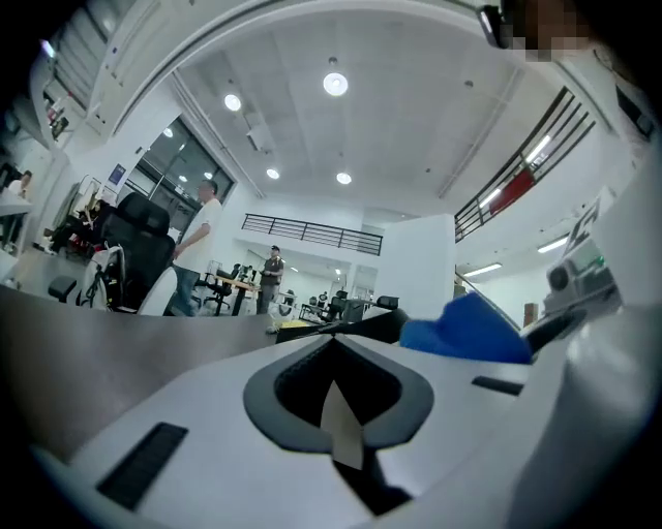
The camera's distance to point (245, 167) comes out to 5.51m.
The camera's distance to point (428, 147) comes out to 3.85m.
The camera's distance to point (221, 279) comes out to 2.52m.
The camera's distance to point (261, 236) comes out to 6.09m.
